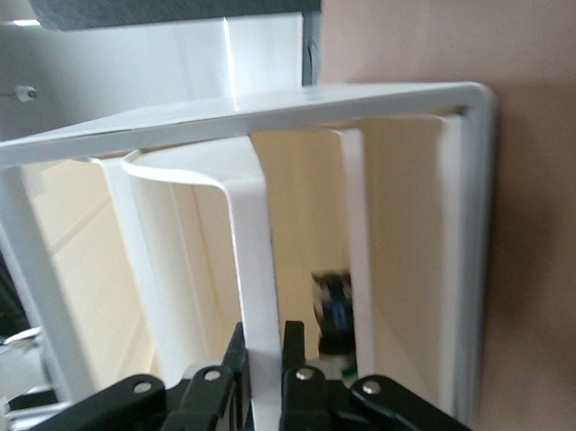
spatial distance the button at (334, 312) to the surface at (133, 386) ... 19.7 cm
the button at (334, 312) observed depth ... 29.1 cm
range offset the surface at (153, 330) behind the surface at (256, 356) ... 10.7 cm
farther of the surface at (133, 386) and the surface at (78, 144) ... the surface at (78, 144)
